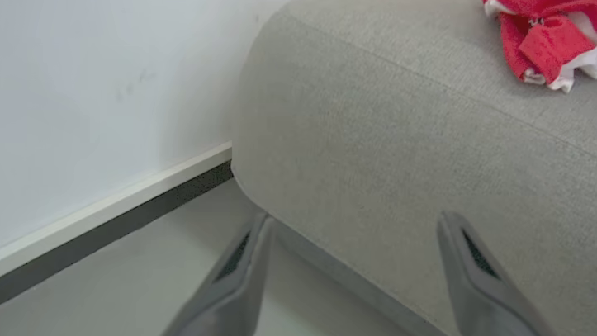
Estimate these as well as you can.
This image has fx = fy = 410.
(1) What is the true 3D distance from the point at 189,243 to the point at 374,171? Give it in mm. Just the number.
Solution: 298
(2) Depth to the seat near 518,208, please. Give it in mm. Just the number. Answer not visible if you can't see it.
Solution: 292
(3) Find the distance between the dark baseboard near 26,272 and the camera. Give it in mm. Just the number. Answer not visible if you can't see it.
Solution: 466
